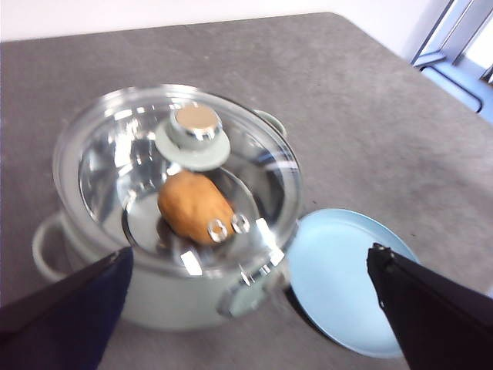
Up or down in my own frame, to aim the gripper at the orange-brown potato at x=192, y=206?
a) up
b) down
b
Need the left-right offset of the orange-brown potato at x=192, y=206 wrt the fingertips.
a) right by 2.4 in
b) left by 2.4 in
b
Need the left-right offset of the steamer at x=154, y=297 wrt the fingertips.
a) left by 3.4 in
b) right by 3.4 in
a
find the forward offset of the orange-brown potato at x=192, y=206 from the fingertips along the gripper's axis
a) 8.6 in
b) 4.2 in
a
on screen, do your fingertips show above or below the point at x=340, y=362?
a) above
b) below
a
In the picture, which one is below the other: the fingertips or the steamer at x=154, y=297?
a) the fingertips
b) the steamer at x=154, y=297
b
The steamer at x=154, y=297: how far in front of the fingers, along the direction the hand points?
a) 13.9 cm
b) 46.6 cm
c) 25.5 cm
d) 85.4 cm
a
